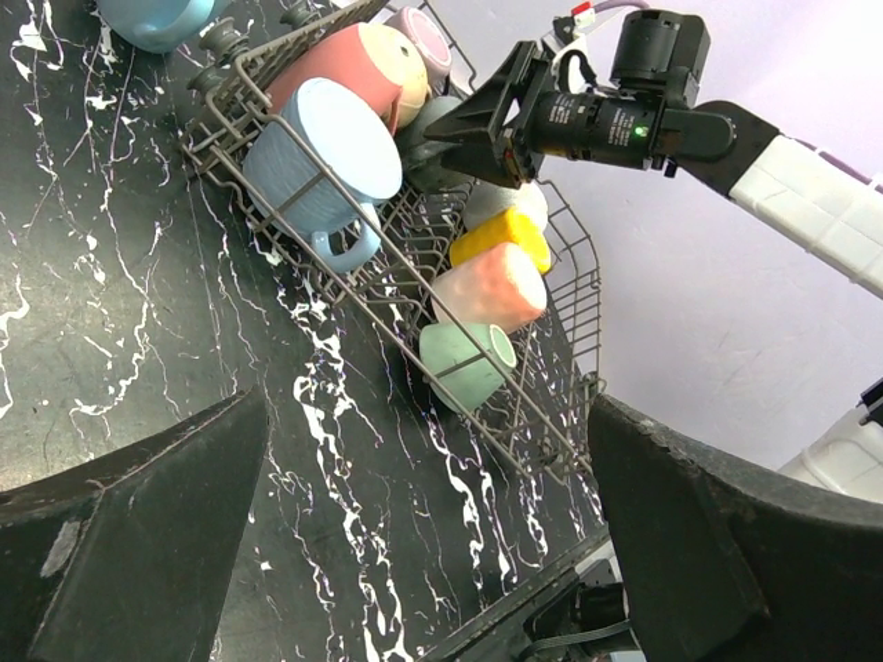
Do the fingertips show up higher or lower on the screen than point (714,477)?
higher
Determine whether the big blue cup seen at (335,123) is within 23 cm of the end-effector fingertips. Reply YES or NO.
NO
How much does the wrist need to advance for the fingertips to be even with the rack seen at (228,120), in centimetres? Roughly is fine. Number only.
29
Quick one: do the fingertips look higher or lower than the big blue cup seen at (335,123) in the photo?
lower
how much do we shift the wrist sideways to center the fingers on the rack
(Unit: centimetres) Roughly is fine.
15 left
